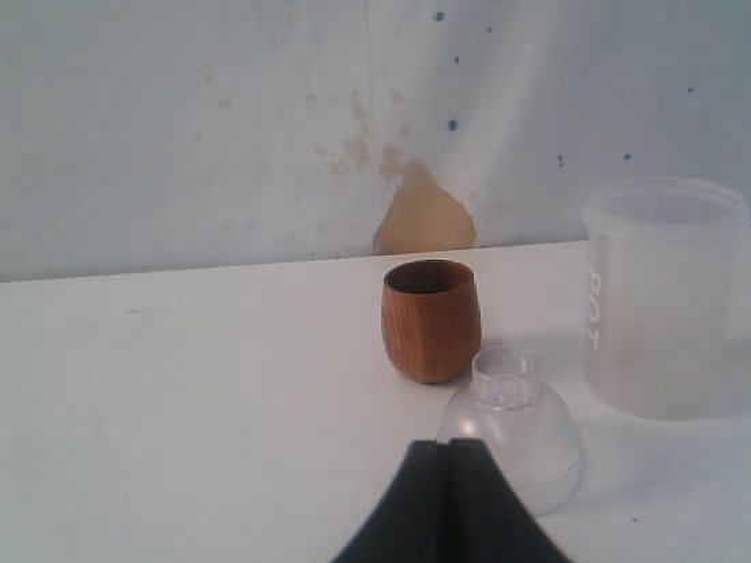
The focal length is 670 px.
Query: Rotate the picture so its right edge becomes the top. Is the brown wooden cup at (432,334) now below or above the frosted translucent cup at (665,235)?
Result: Below.
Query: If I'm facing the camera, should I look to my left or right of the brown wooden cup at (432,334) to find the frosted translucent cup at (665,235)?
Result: Left.
